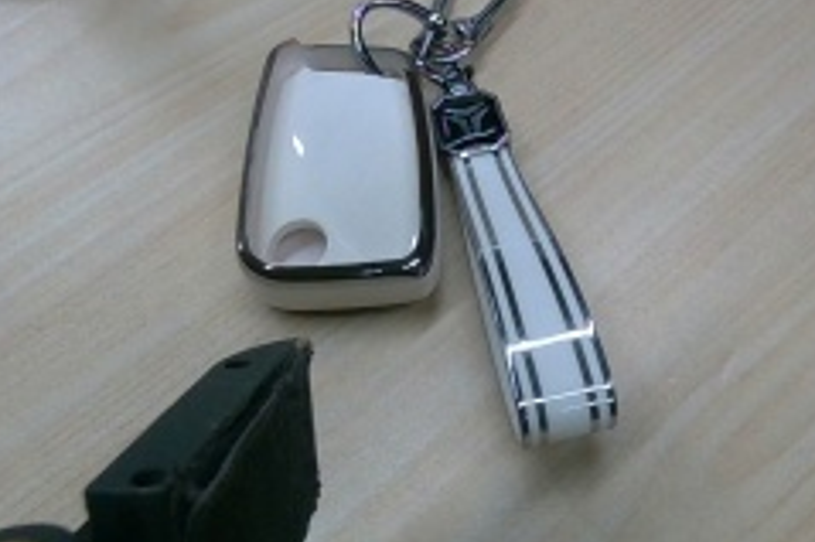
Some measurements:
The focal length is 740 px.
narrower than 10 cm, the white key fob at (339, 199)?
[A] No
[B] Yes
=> [B] Yes
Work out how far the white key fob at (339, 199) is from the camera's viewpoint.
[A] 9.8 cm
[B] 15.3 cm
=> [B] 15.3 cm
